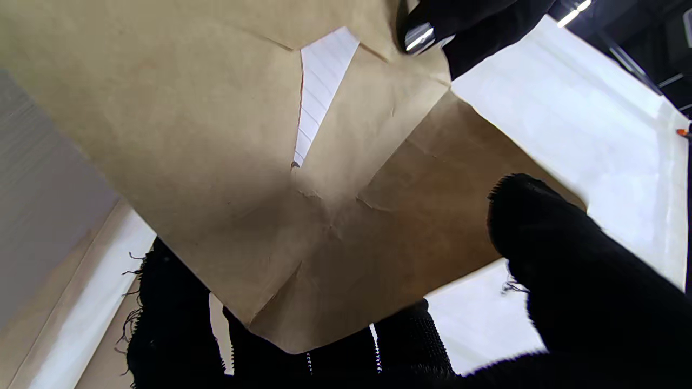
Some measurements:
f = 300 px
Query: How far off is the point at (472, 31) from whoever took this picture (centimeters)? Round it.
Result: 18 centimeters
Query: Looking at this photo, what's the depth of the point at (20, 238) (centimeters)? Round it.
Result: 30 centimeters
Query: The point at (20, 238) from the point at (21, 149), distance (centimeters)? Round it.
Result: 12 centimeters
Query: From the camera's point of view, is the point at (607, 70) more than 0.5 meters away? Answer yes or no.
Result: yes
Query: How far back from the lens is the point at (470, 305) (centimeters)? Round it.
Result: 53 centimeters
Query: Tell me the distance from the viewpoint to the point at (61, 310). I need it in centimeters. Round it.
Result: 42 centimeters
